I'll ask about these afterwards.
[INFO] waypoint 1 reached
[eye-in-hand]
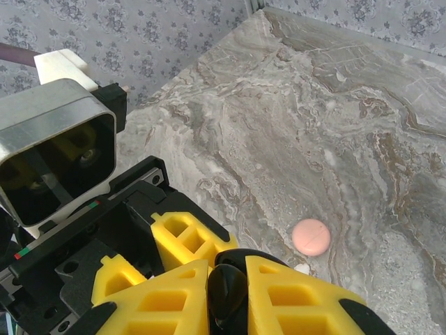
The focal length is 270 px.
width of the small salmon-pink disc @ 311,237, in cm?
5.0
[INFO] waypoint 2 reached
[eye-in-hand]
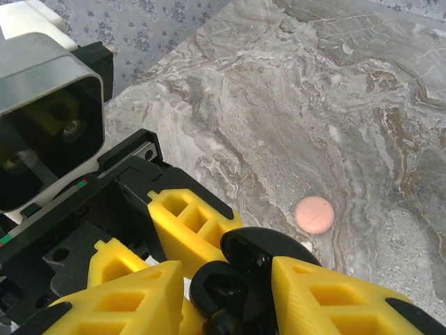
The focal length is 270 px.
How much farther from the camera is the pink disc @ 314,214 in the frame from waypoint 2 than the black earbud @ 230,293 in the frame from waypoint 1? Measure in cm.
26.6
